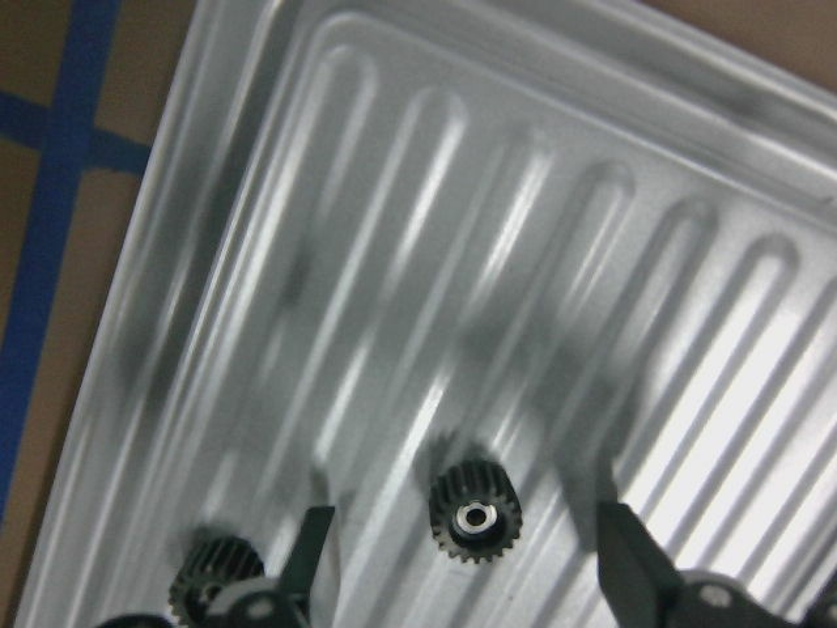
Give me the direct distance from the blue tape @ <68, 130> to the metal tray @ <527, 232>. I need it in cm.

Looks like 10.6 centimeters.

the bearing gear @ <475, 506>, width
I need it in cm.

Approximately 2.1 centimeters.

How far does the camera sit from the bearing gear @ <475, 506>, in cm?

Close to 14.5 centimeters.

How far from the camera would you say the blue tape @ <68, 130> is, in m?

It's roughly 0.136 meters from the lens.

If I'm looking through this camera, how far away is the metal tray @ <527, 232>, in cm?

The depth is 13.6 centimeters.

